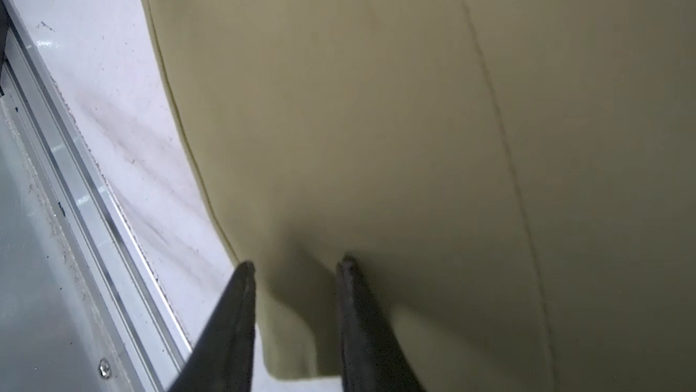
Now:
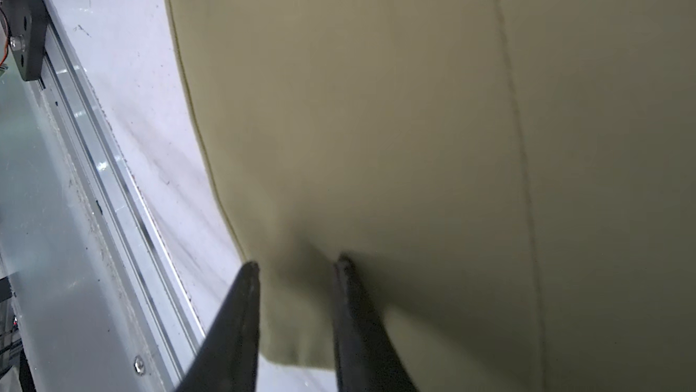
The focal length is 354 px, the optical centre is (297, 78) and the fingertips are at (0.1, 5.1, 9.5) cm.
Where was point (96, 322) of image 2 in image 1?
[55, 336]
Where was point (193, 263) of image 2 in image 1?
[161, 240]
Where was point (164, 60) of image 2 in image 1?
[128, 37]
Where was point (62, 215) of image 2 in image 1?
[21, 228]
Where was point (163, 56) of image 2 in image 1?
[128, 33]
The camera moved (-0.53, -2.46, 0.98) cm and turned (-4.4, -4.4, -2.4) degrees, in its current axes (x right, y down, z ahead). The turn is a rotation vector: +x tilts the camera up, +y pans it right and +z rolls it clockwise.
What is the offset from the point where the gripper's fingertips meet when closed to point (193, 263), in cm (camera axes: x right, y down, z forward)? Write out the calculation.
Match in image 1: (161, 240)
Lens distortion: small
With the camera's turn undone = (161, 240) rotated by (4.4, 4.4, 2.4) degrees = (189, 200)
Parallax in y = 200 - 263 = -63 px
Pixels from centre = 200 - 78 = 122 px
Depth = (focal length × move down - pixels from centre × move ahead) / parallax = (354 × (-2.46) - 122 × 0.98) / (-63) = (-870.84 - 119.56) / (-63) = -990.4 / (-63) = 15.7 cm
Right of the camera ≈ -4.6 cm
Down from the camera ≈ 7.7 cm
From the fingertips = (right, down, depth) - fingertips = (-4.6, 7.7, 15.7) - (0.1, 5.1, 9.5) = (-4.7, 2.6, 6.2) cm
Is that point where the fingertips would close? no
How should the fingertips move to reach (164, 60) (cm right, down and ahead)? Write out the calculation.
Match in image 1: (128, 37)
Lens distortion: small
With the camera's turn undone = (128, 37) rotated by (4.4, 4.4, 2.4) degrees = (161, 5)
Parallax in y = 5 - 60 = -55 px
Pixels from centre = 5 - 78 = -73 px
Depth = (focal length × move down - pixels from centre × move ahead) / parallax = (354 × (-2.46) - (-73) × 0.98) / (-55) = (-870.84 - (-71.54)) / (-55) = -799.3 / (-55) = 14.5 cm
Right of the camera = (x - centre x) × depth / focal length = (164 - 297) × 14.5 / 354 = -5.4 cm
Down from the camera = (y - centre y) × depth / focal length = (60 - 78) × 14.5 / 354 = -0.7 cm
From the fingertips = (right, down, depth) - fingertips = (-5.4, -0.7, 14.5) - (0.1, 5.1, 9.5) = (-5.5, -5.8, 5.0) cm
Is that point where the fingertips would close? no
